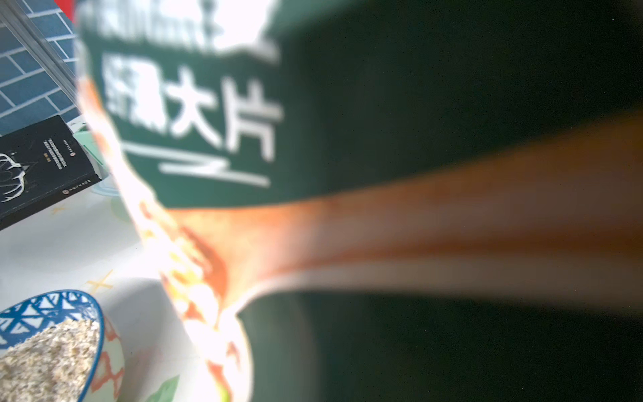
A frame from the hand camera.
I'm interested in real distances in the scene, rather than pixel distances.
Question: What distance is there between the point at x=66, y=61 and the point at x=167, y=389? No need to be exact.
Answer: 0.84 m

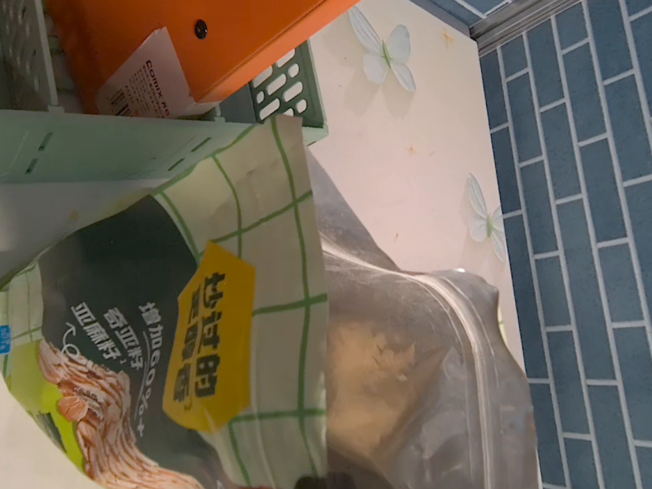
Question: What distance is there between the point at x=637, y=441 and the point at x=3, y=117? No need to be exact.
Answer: 0.67 m

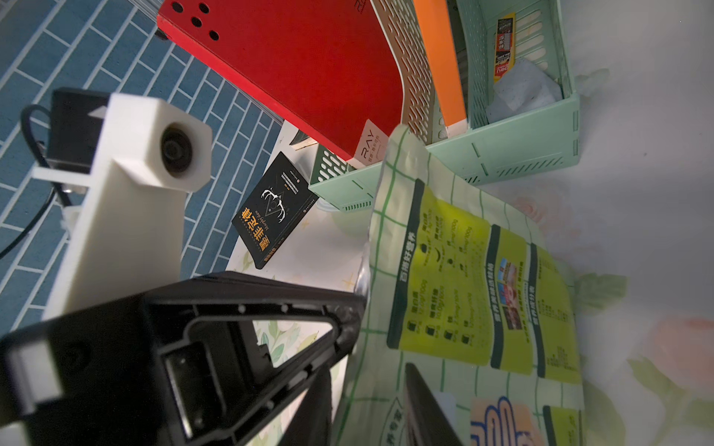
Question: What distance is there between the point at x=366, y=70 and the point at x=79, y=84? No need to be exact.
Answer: 0.63 m

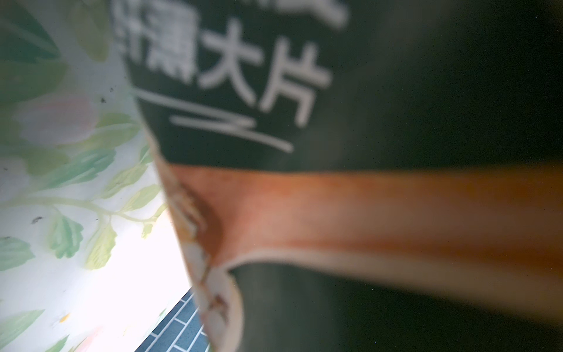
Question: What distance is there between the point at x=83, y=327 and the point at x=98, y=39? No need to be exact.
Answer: 0.28 m

